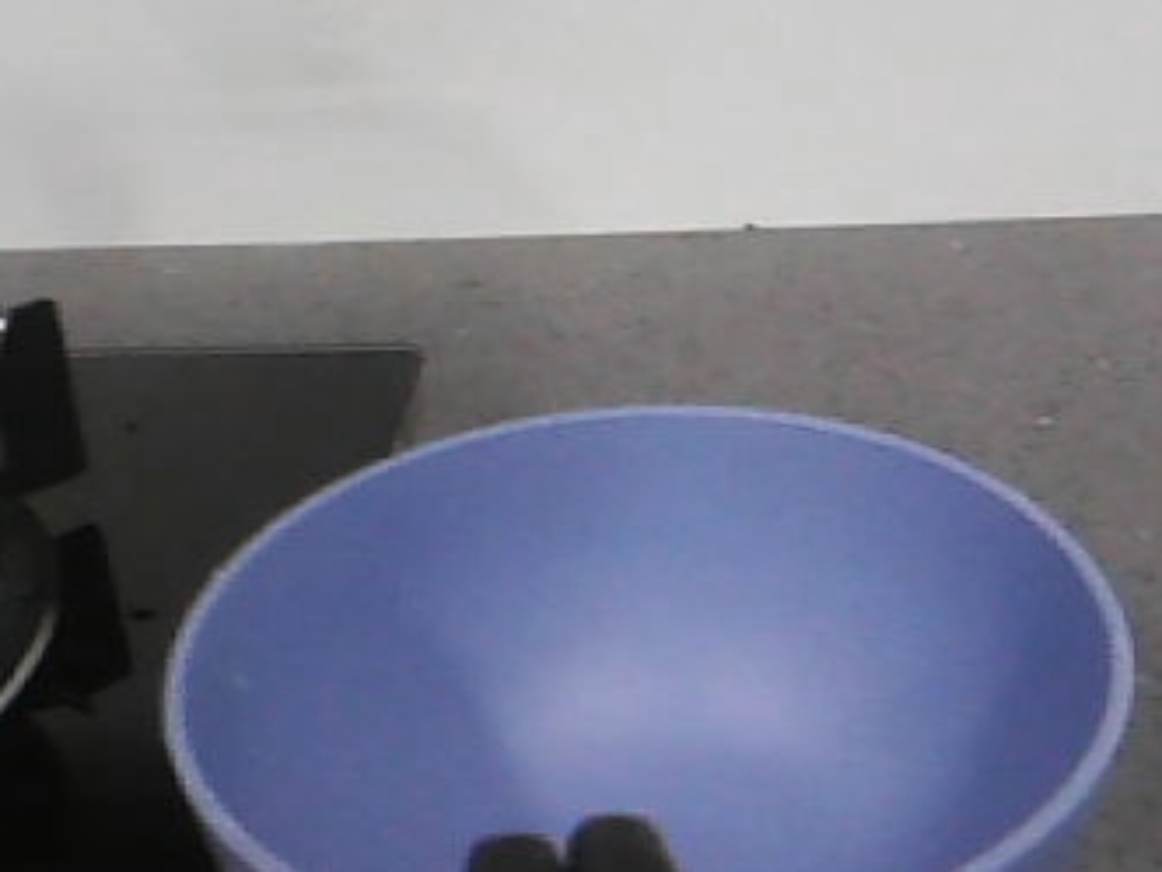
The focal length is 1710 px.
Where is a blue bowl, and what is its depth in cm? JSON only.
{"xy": [792, 639], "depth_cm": 33.7}
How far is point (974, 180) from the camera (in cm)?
60.7
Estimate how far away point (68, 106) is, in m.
0.600
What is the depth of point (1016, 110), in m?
0.592
